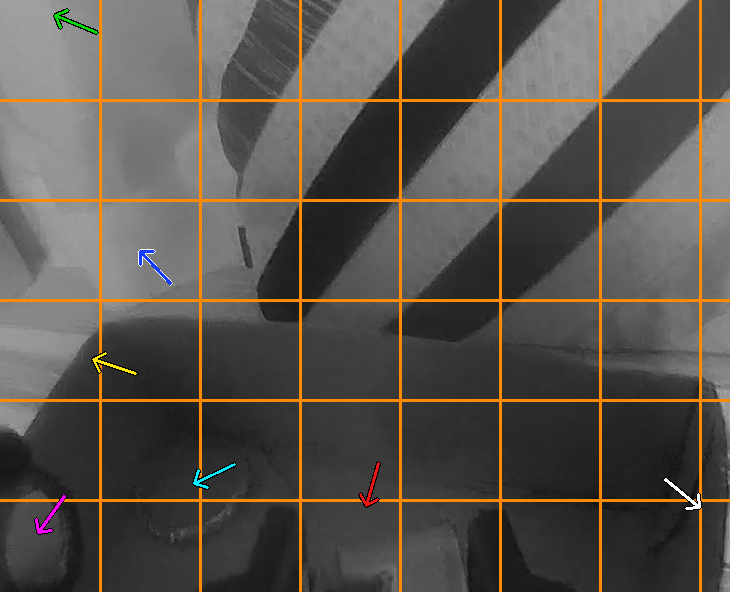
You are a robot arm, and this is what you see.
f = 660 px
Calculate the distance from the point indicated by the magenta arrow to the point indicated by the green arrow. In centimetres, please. 30.2 centimeters
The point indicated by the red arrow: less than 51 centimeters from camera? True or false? True
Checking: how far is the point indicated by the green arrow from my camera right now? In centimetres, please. 35.3 centimeters
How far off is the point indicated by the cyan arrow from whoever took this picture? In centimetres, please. 33.1 centimeters
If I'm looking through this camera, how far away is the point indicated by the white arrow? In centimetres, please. 19.8 centimeters
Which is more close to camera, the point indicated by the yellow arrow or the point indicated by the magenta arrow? The point indicated by the magenta arrow
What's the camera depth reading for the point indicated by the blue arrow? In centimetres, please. 46.6 centimeters
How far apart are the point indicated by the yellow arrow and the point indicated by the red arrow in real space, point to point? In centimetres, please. 15.2 centimeters
